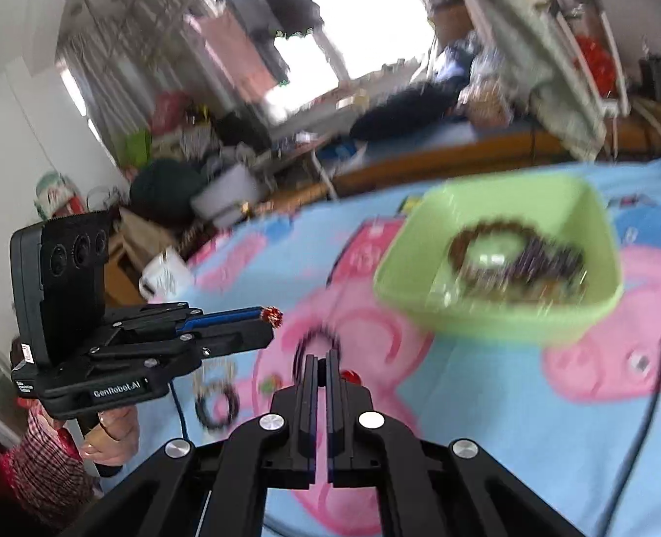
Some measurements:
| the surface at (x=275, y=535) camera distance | 13.3 centimetres |
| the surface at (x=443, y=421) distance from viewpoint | 15.6 centimetres |
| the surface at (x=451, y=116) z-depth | 52.6 centimetres |
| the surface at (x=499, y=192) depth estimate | 25.0 centimetres |
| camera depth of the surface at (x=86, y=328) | 14.0 centimetres |
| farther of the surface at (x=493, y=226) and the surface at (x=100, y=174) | The surface at (x=100, y=174) |
